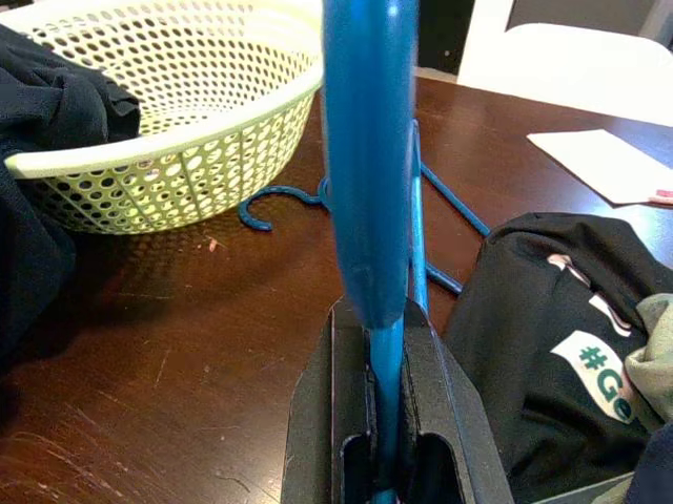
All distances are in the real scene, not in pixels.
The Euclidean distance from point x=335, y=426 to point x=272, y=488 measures 14 cm.
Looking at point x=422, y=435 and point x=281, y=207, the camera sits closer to point x=422, y=435.
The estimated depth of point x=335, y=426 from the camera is 6 cm.
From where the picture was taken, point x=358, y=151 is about 5 cm away.
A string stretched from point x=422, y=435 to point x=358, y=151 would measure 4 cm.
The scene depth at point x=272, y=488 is 18 cm.
